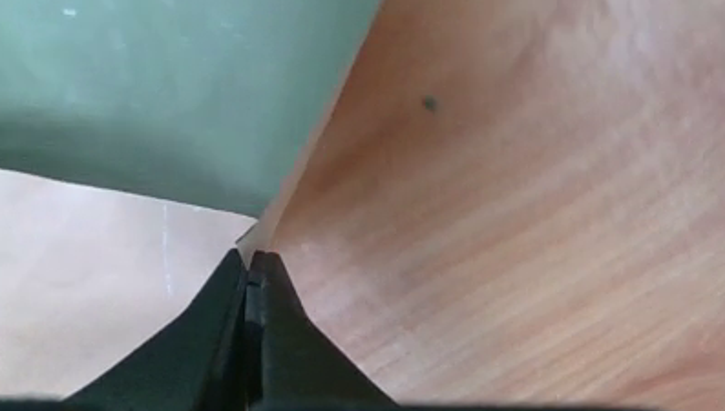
Range to the surface at (698, 117) (centimetres)? Reply in plain English. 16.2 cm from the camera.
How far away from the viewer does the surface at (123, 201) sit (centimetres)? Reply in plain English. Roughly 18.6 cm from the viewpoint.
Depth to the surface at (634, 194), please. [centimetres] Reply in plain English. The depth is 16.8 cm.
Let me check the distance from the surface at (223, 362) to the surface at (634, 194). [centimetres] Reply in plain English. My estimate is 10.7 cm.
If you measured straight from the surface at (632, 130) to the surface at (388, 340) with a ruler, what would you get (centimetres)? Reply in plain English. Approximately 7.1 cm.
Quick one: the surface at (388, 340) nearer the lens than the surface at (223, 362)? no
what depth is the surface at (632, 130) at
[centimetres] Reply in plain English. I'd say 16.4 cm.
